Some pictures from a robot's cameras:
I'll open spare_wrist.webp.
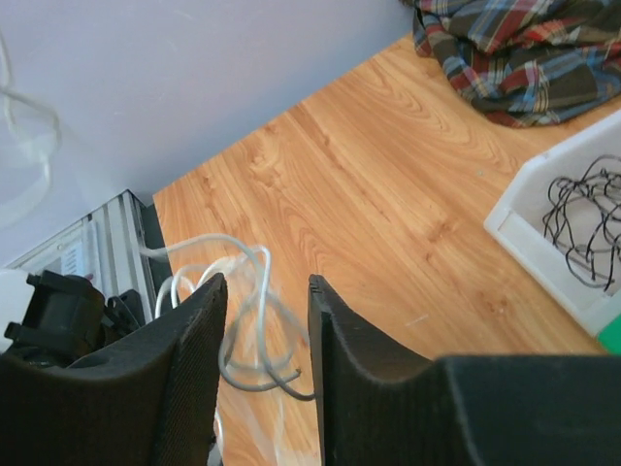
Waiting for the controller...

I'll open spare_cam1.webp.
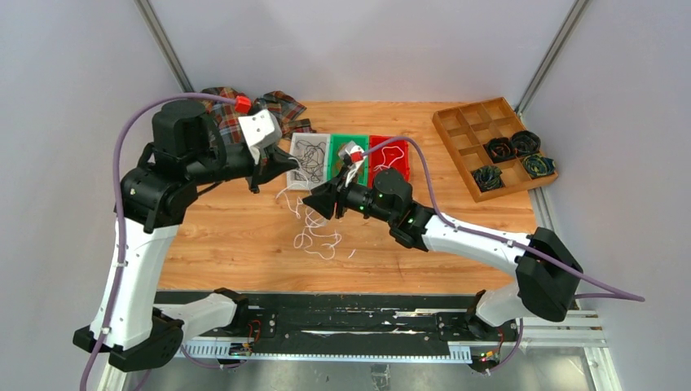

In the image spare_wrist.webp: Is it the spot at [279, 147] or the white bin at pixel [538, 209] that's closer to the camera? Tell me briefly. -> the white bin at pixel [538, 209]
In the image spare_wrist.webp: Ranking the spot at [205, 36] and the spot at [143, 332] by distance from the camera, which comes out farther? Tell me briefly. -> That's the spot at [205, 36].
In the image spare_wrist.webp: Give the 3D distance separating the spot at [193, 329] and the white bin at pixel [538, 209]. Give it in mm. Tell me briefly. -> Roughly 359 millimeters.
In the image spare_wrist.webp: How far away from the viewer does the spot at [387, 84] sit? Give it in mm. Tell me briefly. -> 583 millimeters or so.
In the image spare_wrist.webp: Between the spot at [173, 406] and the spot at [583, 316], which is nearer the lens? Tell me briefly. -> The spot at [173, 406] is closer to the camera.
